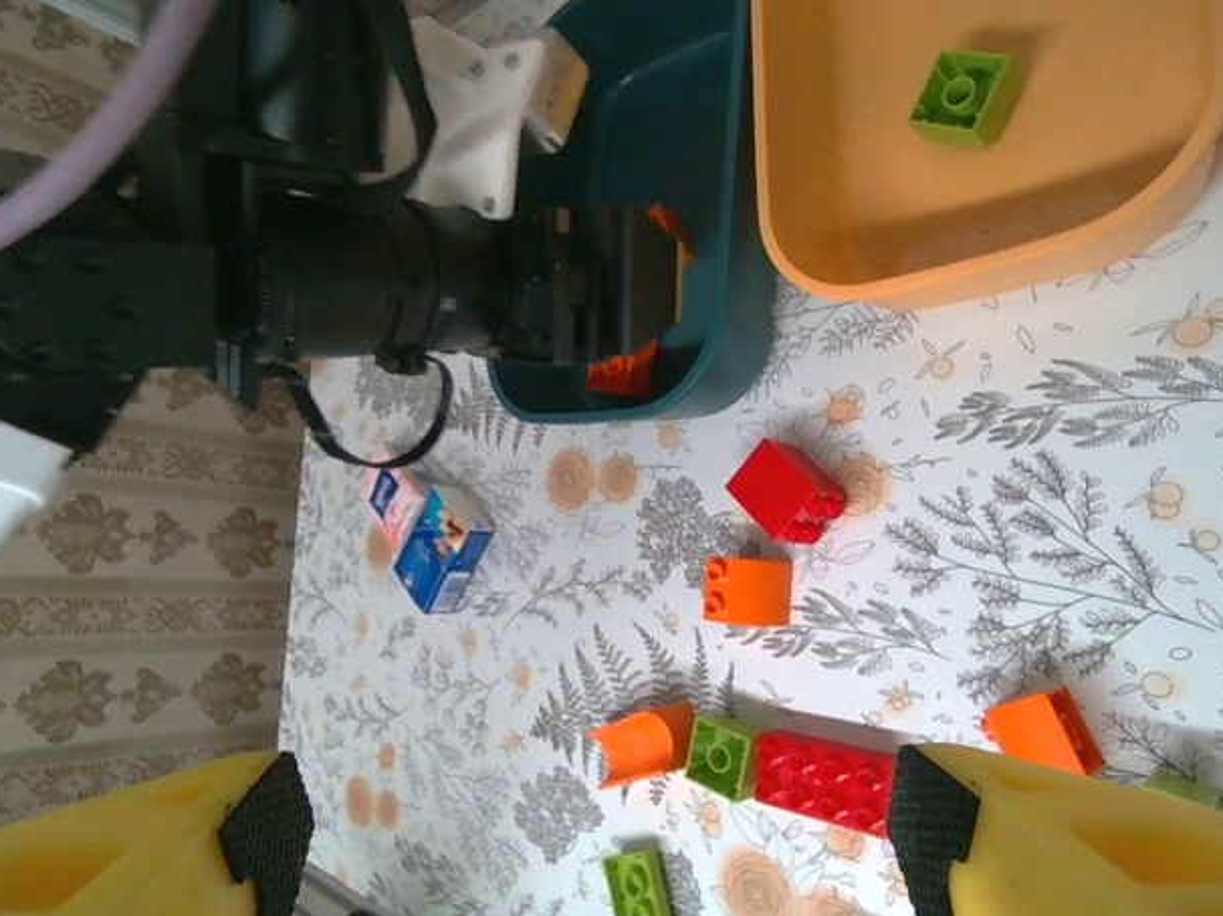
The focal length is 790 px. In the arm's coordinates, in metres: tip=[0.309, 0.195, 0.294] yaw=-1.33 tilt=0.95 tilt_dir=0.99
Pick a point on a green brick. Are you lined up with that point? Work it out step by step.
Green brick: pixel (961, 95)
Going straight down, the gripper lands at: (1107, 677)
Offset right in the picture ≈ -0.018 m
Offset up in the picture ≈ 0.241 m
Picture right, in the arm's axes = (cos(yaw), sin(yaw)) = (cos(-1.33), sin(-1.33)) = (0.238, -0.971)
Picture up, in the arm's axes = (-sin(yaw), cos(yaw)) = (0.971, 0.238)
Move = offset right * picture right + offset up * picture up = -0.018 * (0.238, -0.971) + 0.241 * (0.971, 0.238) = (0.230, 0.075) m
Target = tip + move = (0.309, 0.195) + (0.230, 0.075) = (0.539, 0.270) m
Distance to move = sqrt(0.230^2 + 0.075^2) = 0.242 m
Lined up (within 0.02 m)? 0.242 >= 0.02, so no
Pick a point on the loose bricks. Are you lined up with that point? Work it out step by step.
Loose bricks: pixel (790, 491)
Going straight down, the gripper lands at: (1107, 677)
Offset right in the picture ≈ -0.109 m
Offset up in the picture ≈ 0.081 m
Picture right, in the arm's axes = (cos(yaw), sin(yaw)) = (cos(-1.33), sin(-1.33)) = (0.238, -0.971)
Picture up, in the arm's axes = (-sin(yaw), cos(yaw)) = (0.971, 0.238)
Move = offset right * picture right + offset up * picture up = -0.109 * (0.238, -0.971) + 0.081 * (0.971, 0.238) = (0.053, 0.125) m
Target = tip + move = (0.309, 0.195) + (0.053, 0.125) = (0.362, 0.320) m
Distance to move = sqrt(0.053^2 + 0.125^2) = 0.136 m
Lined up (within 0.02 m)? 0.136 >= 0.02, so no
